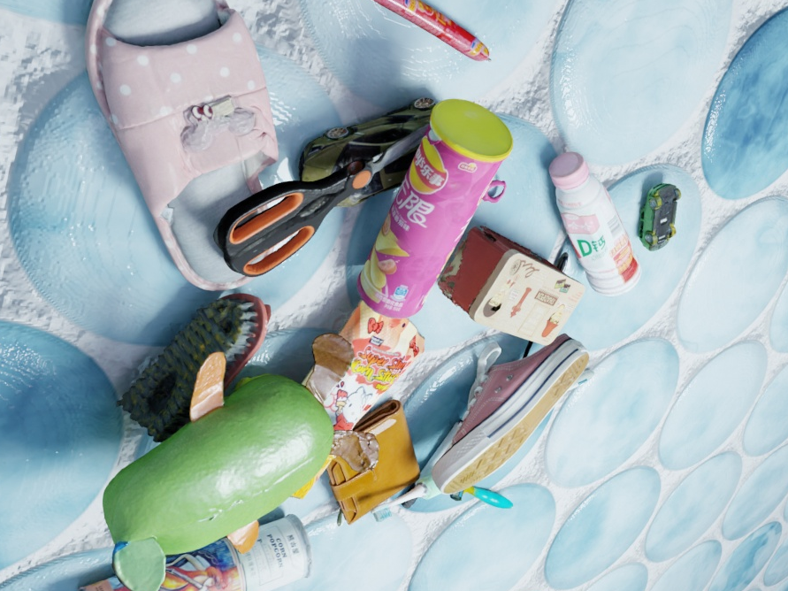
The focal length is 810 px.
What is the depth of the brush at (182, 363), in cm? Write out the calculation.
Edge pixels: (260, 299), (141, 427)
True size parallel to the image plane ≈ 15.1 cm
Size in the image = √((260 - 141)² + (427 - 299)²) = 175 px
Distance from the camera = focal length × true size / size in the image = 810 × 15.1 / 175 = 69.9 cm
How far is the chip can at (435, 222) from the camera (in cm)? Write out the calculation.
Edge pixels: (485, 107), (392, 318)
True size parallel to the image plane ≈ 20.4 cm
Size in the image = √((485 - 392)² + (318 - 107)²) = 231 px
Distance from the camera = focal length × true size / size in the image = 810 × 20.4 / 231 = 71.5 cm
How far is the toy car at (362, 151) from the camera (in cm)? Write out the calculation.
Edge pixels: (299, 168), (428, 123)
True size parallel to the image plane ≈ 12.2 cm
Size in the image = √((428 - 299)² + (168 - 123)²) = 137 px
Distance from the camera = focal length × true size / size in the image = 810 × 12.2 / 137 = 72.1 cm
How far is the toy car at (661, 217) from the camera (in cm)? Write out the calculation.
Edge pixels: (662, 183), (654, 250)
True size parallel to the image plane ≈ 8.5 cm
Size in the image = √((662 - 654)² + (250 - 183)²) = 67 px
Distance from the camera = focal length × true size / size in the image = 810 × 8.5 / 67 = 102.8 cm
